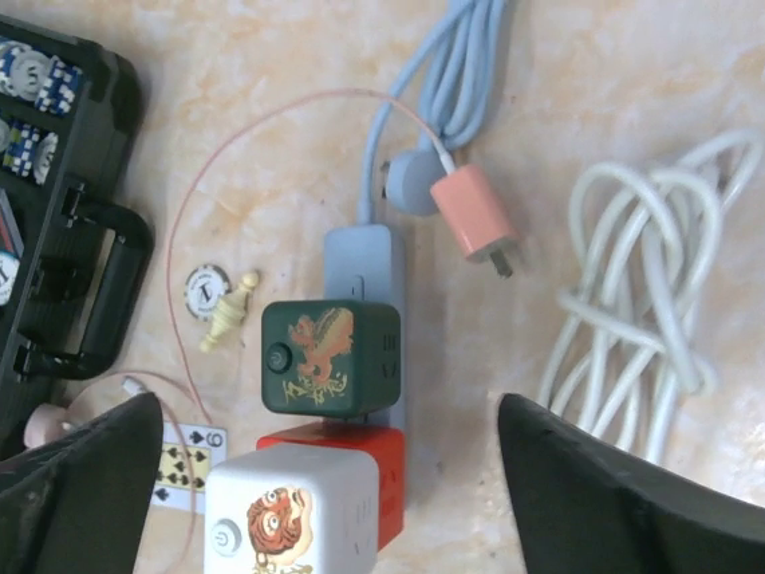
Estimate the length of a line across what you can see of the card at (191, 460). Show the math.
Actual size: about 6.3 cm
Opposite edges: (183, 508), (198, 425)
Apparent size = sqrt((198 - 183)^2 + (508 - 425)^2) = 84 px
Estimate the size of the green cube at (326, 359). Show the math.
Actual size: about 7.2 cm
Opposite edges: (263, 359), (399, 359)
Apparent size = 399 - 263 = 136 px
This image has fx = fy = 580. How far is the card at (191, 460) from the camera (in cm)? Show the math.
Distance = focal length * actual size / apparent size = 580 * 6.3 / 84 = 43.5 cm
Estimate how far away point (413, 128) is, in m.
0.35
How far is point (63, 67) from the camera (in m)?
0.41
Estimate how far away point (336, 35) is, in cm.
37.4
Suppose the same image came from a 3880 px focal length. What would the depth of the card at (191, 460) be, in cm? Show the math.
Distance = focal length * actual size / apparent size = 3880 * 6.3 / 84 = 291.0 cm
